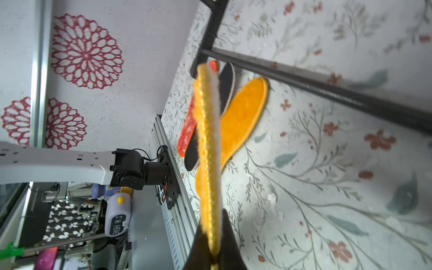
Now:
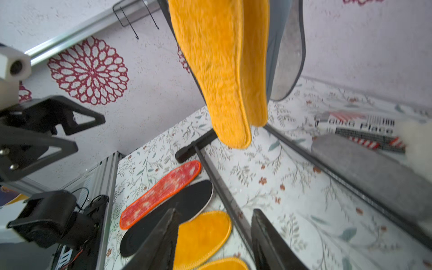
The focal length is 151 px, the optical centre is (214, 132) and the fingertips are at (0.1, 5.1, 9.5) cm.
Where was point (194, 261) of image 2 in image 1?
[242, 136]
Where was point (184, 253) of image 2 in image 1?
[231, 137]
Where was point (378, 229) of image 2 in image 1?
out of view
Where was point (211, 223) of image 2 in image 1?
[244, 97]
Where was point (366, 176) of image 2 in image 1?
out of view
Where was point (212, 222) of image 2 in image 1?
[245, 96]
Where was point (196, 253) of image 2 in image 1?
[241, 129]
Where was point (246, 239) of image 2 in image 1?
[290, 77]
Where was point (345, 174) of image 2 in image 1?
out of view
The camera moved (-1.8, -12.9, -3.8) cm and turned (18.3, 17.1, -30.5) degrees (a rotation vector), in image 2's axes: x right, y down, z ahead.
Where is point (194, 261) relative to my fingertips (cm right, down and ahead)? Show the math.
Same point in image 1: (242, 136)
Lens distortion: small, but non-square pixels can throw off triangulation
Depth by eye ≈ 26.3 cm
Right of the camera ≈ -3.4 cm
Down from the camera ≈ 21.0 cm
Offset = (right, down, depth) − fingertips = (-3.4, 21.0, 26.3) − (0.1, 5.1, 9.5) = (-3.5, 15.9, 16.8) cm
Would closing now pinch that exact spot? no
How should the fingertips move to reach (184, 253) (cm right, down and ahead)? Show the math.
Same point in image 1: (231, 137)
Lens distortion: small, but non-square pixels can throw off triangulation
Depth by eye ≈ 27.7 cm
Right of the camera ≈ -5.4 cm
Down from the camera ≈ 20.8 cm
Offset = (right, down, depth) − fingertips = (-5.4, 20.8, 27.7) − (0.1, 5.1, 9.5) = (-5.5, 15.7, 18.2) cm
Would closing now pinch that exact spot? no
